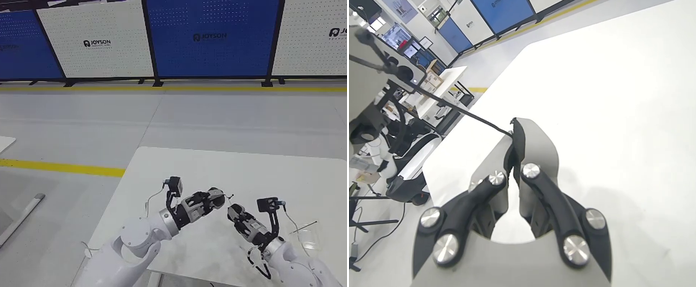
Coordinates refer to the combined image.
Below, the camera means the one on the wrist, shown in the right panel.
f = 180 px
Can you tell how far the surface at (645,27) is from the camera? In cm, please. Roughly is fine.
Approximately 31 centimetres.
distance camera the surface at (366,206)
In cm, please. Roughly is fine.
It's roughly 262 centimetres from the lens.
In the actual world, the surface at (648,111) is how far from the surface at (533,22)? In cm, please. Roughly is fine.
roughly 318 centimetres
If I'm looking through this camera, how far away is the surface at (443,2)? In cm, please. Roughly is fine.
The camera is 435 centimetres from the surface at (443,2).
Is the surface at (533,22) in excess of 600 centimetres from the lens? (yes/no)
No
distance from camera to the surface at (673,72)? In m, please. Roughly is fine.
0.23 metres.
